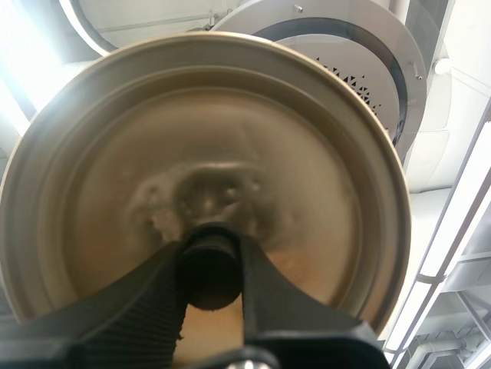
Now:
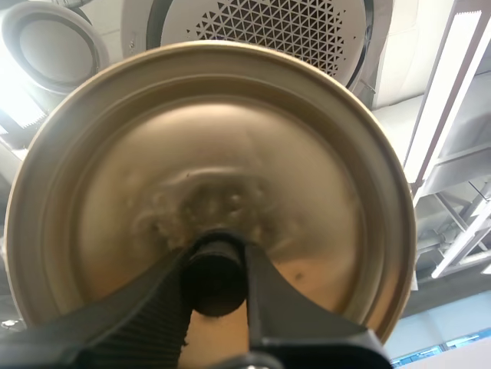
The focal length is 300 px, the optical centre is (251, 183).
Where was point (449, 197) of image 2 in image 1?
[472, 298]
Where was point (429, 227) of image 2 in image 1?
[448, 328]
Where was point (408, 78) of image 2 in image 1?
[436, 170]
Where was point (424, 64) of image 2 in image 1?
[453, 159]
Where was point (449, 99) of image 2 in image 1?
[478, 198]
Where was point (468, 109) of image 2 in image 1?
out of view
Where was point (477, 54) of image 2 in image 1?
out of view
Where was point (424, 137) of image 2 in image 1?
[449, 231]
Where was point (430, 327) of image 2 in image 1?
out of view
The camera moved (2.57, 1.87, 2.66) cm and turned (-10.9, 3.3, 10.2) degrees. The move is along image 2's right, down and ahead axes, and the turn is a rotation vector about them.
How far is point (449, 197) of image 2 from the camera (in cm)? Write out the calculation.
Same point in image 1: (472, 298)
Lens distortion: small
Without the rotation = (472, 298) rotated by (10.9, -3.3, -10.2) degrees = (449, 198)
Shift in y = 198 − 197 = 1 px, too small to triangulate
Estimated depth ≈ 303.1 cm
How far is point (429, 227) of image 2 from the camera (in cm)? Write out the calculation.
Same point in image 1: (448, 328)
Lens distortion: small
Without the rotation = (448, 328) rotated by (10.9, -3.3, -10.2) degrees = (429, 228)
Shift in y = 228 − 227 = 1 px, too small to triangulate
Estimated depth ≈ 359.2 cm
